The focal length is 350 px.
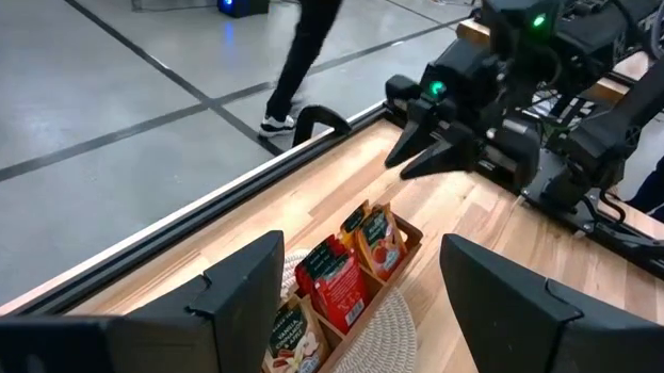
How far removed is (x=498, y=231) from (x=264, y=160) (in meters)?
1.448

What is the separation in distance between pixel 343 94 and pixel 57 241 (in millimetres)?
1899

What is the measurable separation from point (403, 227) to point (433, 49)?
3.820 m

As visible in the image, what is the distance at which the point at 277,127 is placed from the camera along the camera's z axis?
6.568ft

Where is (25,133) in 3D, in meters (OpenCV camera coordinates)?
(-1.431, -0.246, 1.623)

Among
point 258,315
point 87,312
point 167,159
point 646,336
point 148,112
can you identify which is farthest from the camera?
point 148,112

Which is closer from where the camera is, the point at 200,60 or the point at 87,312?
the point at 87,312

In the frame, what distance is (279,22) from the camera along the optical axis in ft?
11.082

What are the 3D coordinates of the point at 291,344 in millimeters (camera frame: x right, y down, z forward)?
(-34, 132, 285)

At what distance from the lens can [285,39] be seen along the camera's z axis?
10.249ft

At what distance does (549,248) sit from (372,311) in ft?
1.204

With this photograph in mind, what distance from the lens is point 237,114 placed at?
2101mm

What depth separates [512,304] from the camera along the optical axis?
0.071m

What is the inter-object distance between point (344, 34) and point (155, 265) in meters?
3.523

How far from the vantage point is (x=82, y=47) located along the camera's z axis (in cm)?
229.2

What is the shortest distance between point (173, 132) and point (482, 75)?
183.0 cm

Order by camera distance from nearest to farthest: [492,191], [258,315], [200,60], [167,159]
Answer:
[258,315], [492,191], [167,159], [200,60]

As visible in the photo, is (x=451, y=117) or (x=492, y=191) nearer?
(x=451, y=117)

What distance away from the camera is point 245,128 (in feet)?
6.615

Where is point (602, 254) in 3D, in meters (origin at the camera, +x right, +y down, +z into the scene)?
(0.450, 0.112, 0.558)

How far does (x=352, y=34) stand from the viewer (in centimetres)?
354.0

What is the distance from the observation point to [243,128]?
2.011 metres

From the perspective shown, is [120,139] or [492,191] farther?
[120,139]
